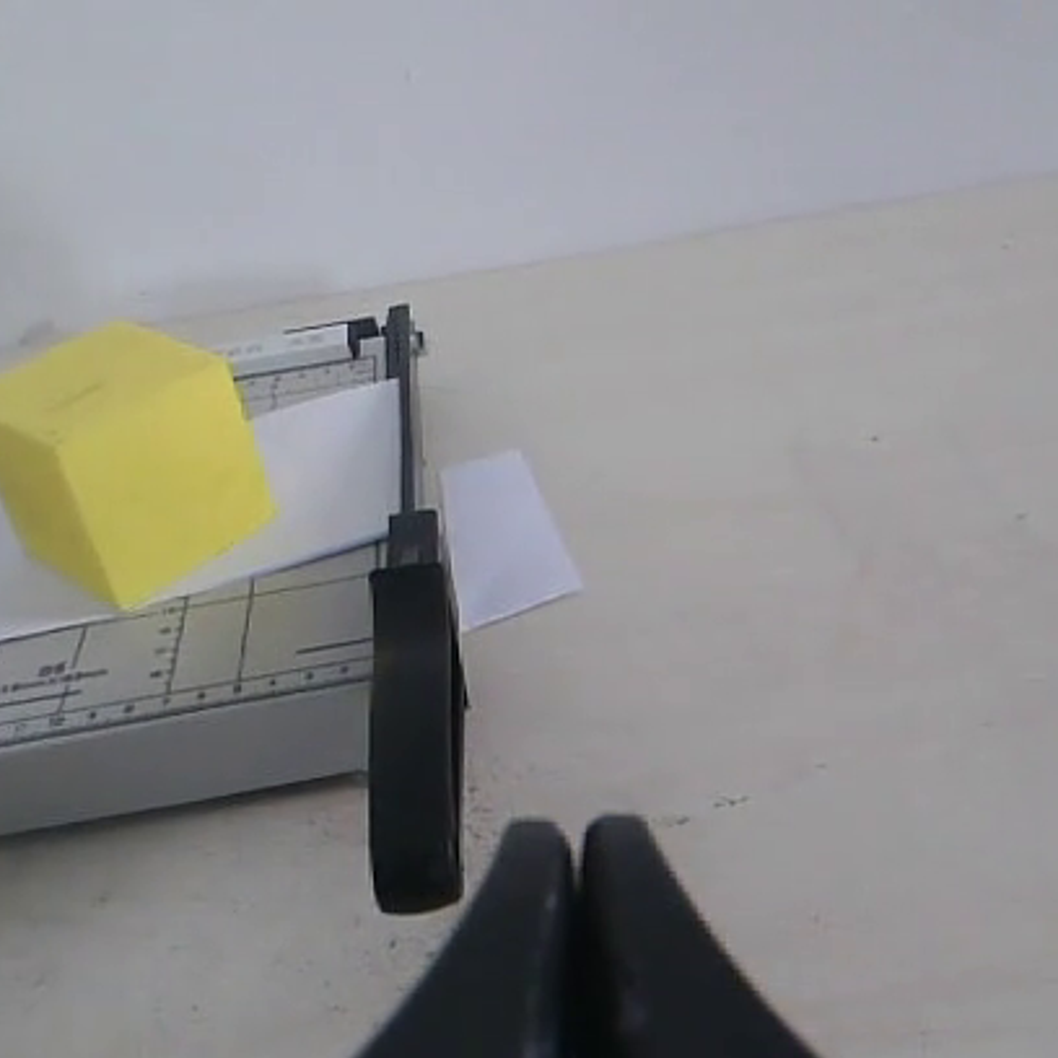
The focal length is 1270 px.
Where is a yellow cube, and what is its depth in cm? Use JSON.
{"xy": [115, 447], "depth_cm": 36.9}
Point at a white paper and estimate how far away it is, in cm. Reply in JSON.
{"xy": [330, 447], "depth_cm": 45.7}
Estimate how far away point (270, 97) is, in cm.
60.0
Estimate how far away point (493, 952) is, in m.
0.09
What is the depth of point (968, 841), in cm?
32.7
